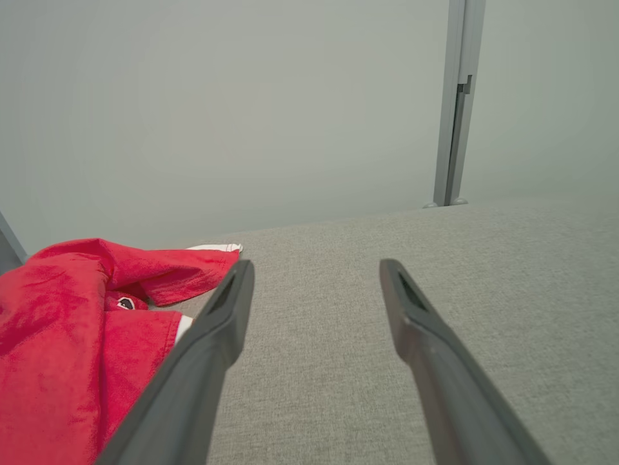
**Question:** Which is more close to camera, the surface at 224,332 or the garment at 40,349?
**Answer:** The surface at 224,332

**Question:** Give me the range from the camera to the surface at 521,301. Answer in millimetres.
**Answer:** 248 millimetres

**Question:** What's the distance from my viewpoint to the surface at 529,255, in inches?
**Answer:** 11.9 inches

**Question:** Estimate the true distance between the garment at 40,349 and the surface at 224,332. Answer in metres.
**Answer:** 0.200 metres

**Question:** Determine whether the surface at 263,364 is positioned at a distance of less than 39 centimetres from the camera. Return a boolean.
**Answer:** True

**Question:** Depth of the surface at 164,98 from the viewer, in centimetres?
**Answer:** 60.8 centimetres

